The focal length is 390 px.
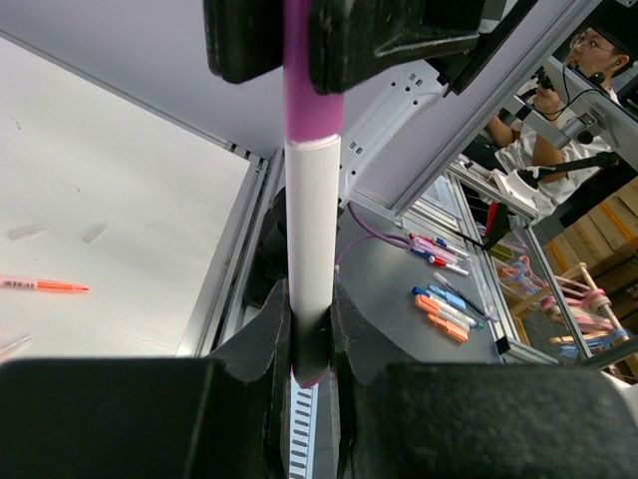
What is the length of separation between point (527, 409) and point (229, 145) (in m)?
0.789

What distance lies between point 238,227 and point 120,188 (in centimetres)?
17.4

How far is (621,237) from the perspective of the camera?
10.458 ft

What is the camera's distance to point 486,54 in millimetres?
436

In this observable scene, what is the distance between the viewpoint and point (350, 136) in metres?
0.473

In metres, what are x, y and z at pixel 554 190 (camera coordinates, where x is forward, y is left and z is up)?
(1.418, -0.863, 0.196)

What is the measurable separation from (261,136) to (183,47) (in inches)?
8.14

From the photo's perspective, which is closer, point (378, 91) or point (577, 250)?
point (378, 91)

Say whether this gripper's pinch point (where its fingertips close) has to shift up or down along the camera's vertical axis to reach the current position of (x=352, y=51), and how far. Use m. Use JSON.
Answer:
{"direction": "up", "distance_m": 0.047}

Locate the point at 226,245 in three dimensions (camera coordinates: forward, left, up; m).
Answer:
(0.564, 0.136, -0.004)

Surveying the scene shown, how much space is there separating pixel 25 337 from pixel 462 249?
84.7 centimetres

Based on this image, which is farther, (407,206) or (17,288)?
(407,206)

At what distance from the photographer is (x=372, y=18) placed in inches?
2.32

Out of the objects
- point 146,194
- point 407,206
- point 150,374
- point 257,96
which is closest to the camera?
point 150,374

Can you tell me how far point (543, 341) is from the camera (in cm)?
213.0

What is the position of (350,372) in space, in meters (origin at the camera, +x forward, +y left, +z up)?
(0.068, -0.005, -0.023)

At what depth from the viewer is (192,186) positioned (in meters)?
0.603

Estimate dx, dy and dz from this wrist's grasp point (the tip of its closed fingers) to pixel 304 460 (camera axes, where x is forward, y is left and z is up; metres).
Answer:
(0.263, 0.015, -0.213)

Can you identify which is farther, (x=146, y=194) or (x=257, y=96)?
(x=257, y=96)

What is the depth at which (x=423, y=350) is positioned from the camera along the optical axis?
62.2cm

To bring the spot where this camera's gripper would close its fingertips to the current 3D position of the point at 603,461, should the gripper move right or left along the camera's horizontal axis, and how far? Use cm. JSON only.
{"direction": "right", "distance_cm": 2.3}

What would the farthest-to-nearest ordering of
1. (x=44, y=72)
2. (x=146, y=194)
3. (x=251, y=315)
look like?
(x=44, y=72)
(x=146, y=194)
(x=251, y=315)

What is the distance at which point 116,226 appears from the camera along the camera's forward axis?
48.3cm

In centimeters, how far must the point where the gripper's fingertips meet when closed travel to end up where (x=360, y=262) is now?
54.9

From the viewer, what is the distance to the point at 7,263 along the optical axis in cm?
38.6

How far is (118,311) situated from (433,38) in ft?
1.389

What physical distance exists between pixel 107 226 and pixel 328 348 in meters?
0.447
